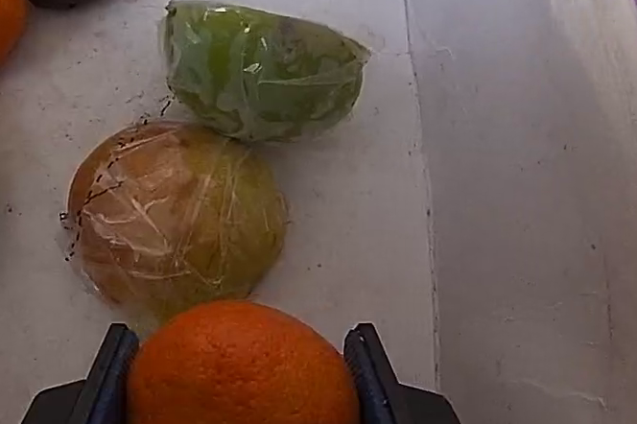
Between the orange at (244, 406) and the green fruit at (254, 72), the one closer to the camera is the orange.
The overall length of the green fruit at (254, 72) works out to 5.2 centimeters.
